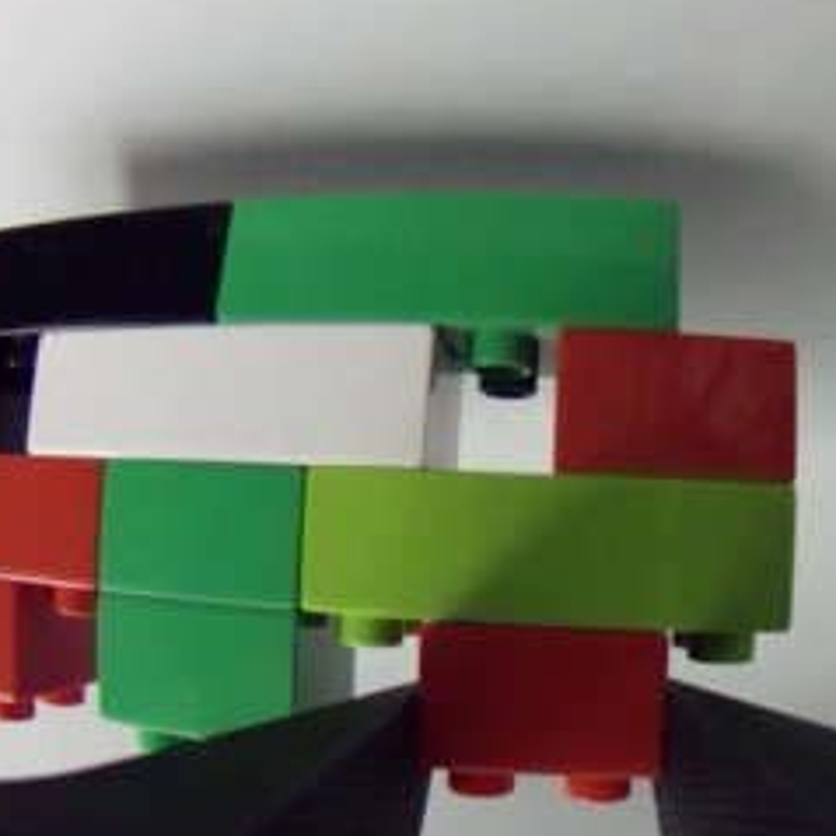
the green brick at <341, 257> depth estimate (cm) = 10.3
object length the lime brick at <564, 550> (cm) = 6.3
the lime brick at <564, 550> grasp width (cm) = 1.8
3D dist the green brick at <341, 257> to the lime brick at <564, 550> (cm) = 5.0
